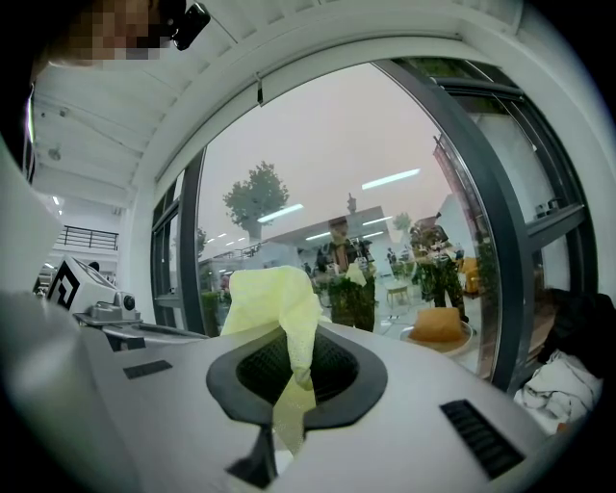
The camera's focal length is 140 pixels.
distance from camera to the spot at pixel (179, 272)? 76.6 cm.
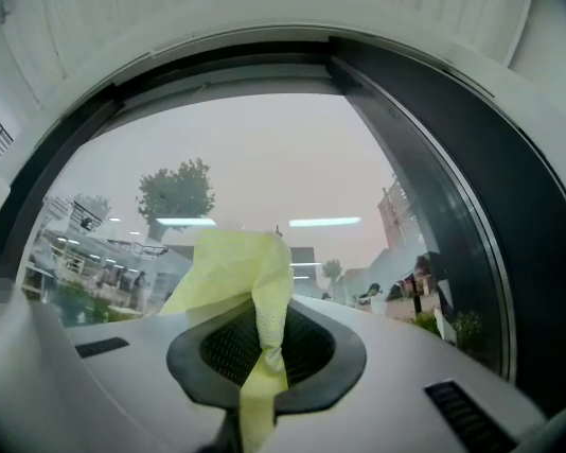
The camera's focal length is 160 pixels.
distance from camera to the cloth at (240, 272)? 7.8 cm.
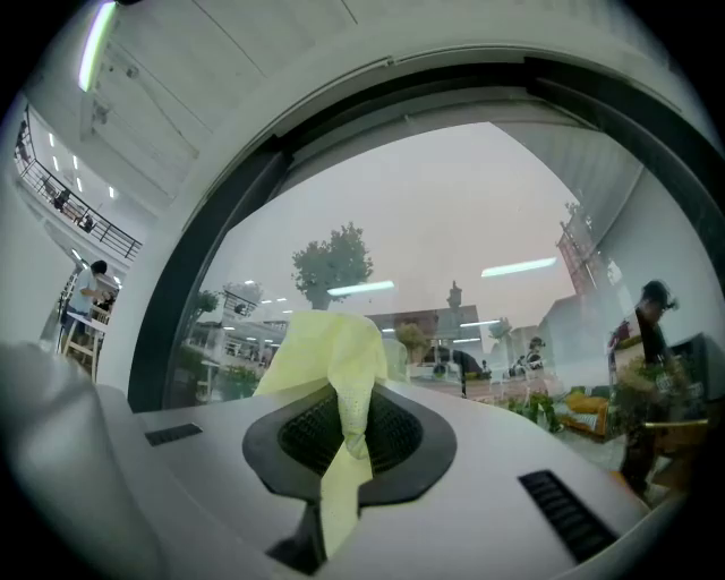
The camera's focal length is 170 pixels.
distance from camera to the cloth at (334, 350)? 8.0 cm.
